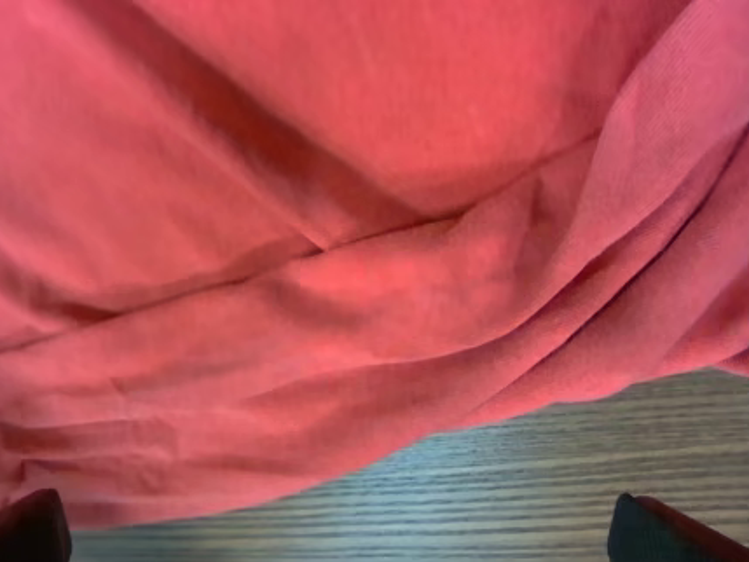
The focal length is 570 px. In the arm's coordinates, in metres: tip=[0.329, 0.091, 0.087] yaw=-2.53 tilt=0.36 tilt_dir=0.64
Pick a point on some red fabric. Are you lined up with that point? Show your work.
Red fabric: at (226, 241)
Going straight down, the gripper lands at: (459, 305)
Error right in the picture ≈ -0.087 m
Error up in the picture ≈ 0.008 m
Picture right, in the arm's axes = (cos(yaw), sin(yaw)) = (cos(-2.53), sin(-2.53)) = (-0.819, -0.574)
Picture up, in the arm's axes = (-sin(yaw), cos(yaw)) = (0.574, -0.819)
Move = error right * picture right + error up * picture up = -0.087 * (-0.819, -0.574) + 0.008 * (0.574, -0.819) = (0.076, 0.043) m
Target = tip + move = (0.329, 0.091) + (0.076, 0.043) = (0.405, 0.134) m
Distance to move = sqrt(0.076^2 + 0.043^2) = 0.087 m
Lined up (within 0.02 m)? 0.087 >= 0.02, so no
